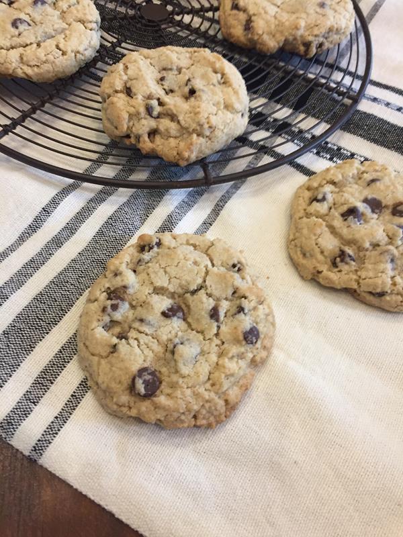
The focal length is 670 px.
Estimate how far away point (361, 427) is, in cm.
27.5
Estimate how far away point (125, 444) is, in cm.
26.9
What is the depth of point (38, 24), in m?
0.348
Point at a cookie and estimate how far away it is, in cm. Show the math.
Pixel: (174, 331)
Opposite edges: (122, 415), (226, 245)
Size in pixels = √((226 − 122)² + (415 − 245)²) = 199 px
Actual size ≈ 8.3 cm
Distance = focal length × actual size / size in pixels = 670 × 8.3 / 199 = 27.9 cm
